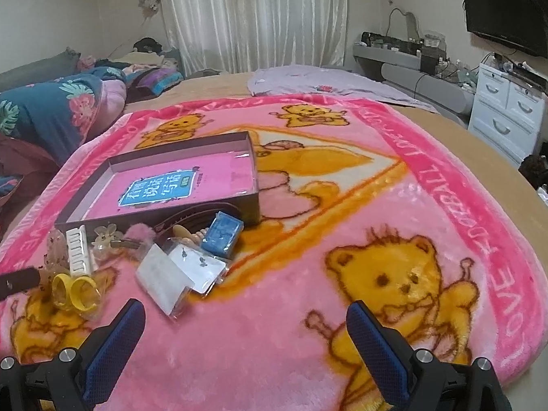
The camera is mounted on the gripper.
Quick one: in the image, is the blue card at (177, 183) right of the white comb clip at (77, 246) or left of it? right
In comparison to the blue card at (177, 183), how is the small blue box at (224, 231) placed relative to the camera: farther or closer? closer
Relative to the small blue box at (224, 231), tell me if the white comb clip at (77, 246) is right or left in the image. left
